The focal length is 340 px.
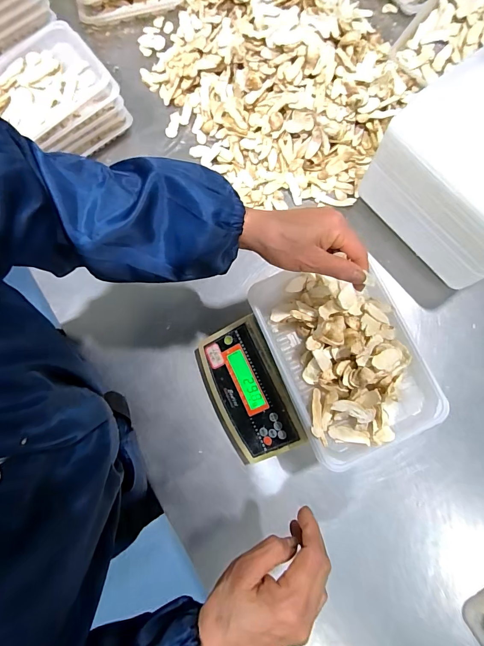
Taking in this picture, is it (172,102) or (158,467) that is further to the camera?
(172,102)

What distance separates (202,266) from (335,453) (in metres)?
0.258

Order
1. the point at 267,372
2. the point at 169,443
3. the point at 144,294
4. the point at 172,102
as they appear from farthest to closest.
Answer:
the point at 172,102 → the point at 144,294 → the point at 169,443 → the point at 267,372

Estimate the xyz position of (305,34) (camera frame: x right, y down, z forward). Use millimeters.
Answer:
(96, -440, 519)

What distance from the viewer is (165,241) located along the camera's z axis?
1.035ft

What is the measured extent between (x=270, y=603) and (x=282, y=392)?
0.237 m

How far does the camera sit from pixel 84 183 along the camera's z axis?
0.956 ft

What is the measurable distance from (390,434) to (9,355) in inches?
14.76

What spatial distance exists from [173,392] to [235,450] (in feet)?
0.429

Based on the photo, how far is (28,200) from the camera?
266mm

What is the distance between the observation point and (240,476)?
1.659 feet

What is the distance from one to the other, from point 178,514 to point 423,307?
49.4 centimetres

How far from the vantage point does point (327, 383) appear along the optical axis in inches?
15.42

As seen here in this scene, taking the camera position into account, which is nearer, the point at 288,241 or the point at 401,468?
the point at 288,241

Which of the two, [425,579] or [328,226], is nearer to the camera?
[328,226]

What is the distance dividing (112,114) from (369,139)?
0.432 m

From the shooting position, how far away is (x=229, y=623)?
257 mm

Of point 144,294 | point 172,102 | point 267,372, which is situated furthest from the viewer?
point 172,102

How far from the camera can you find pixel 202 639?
0.262 meters

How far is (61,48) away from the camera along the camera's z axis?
0.555 meters

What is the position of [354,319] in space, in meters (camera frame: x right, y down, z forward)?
(0.132, -0.004, 0.402)

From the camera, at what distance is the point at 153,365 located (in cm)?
54.3

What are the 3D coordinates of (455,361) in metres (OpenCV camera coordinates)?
(0.333, 0.060, 0.533)
